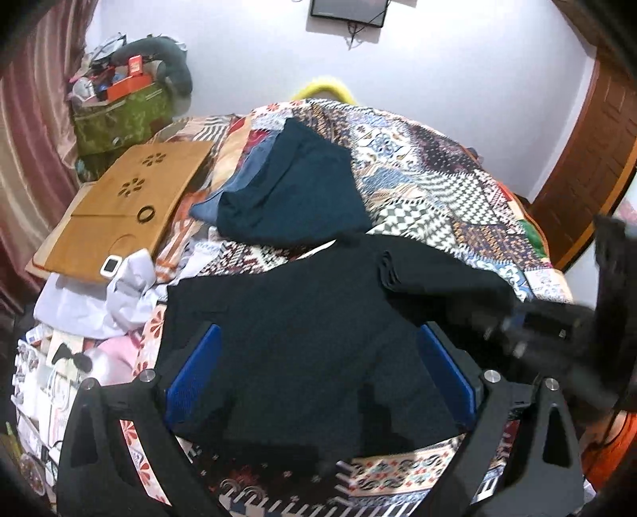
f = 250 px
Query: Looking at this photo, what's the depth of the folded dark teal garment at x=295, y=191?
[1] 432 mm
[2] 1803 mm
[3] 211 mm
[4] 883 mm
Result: [1]
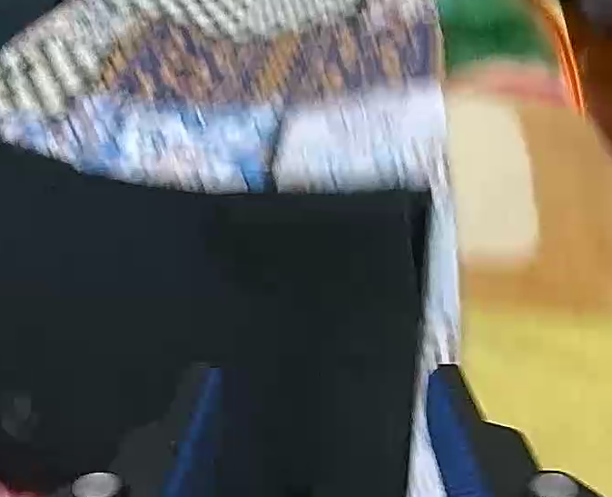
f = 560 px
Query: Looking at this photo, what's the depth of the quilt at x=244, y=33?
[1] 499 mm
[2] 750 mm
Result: [1]
